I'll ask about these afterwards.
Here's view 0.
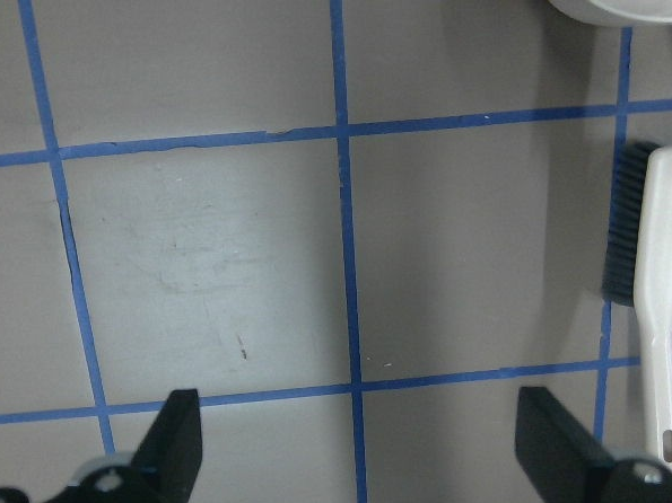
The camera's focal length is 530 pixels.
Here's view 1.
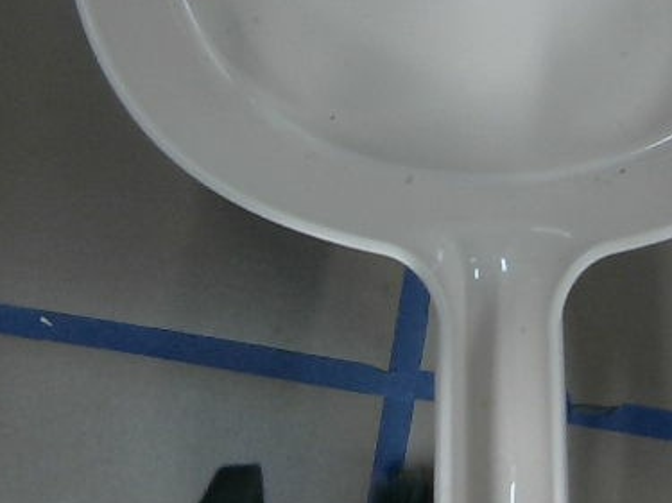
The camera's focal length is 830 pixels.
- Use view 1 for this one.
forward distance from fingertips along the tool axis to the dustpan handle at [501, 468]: 3.1 centimeters
